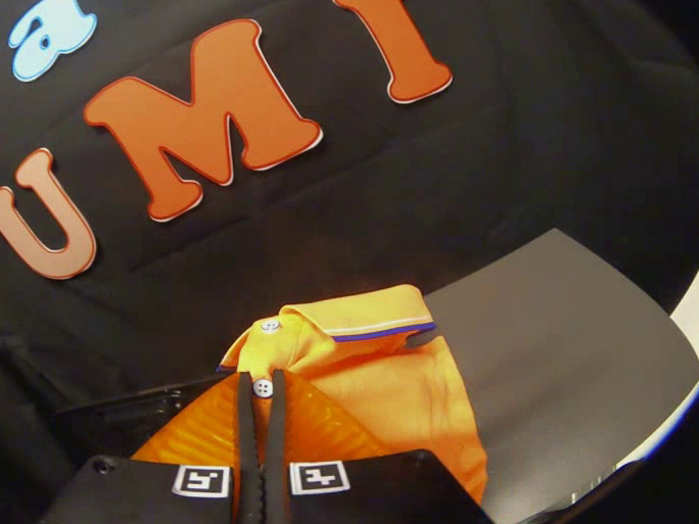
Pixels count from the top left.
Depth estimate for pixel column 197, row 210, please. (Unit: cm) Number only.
56.3
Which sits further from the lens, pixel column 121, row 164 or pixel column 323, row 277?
pixel column 323, row 277
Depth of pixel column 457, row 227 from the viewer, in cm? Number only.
74.2
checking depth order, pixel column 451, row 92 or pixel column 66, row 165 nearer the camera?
pixel column 66, row 165
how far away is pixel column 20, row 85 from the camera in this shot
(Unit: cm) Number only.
30.3
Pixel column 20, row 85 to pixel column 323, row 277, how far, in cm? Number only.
84.1
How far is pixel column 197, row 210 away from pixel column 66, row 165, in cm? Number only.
30.0
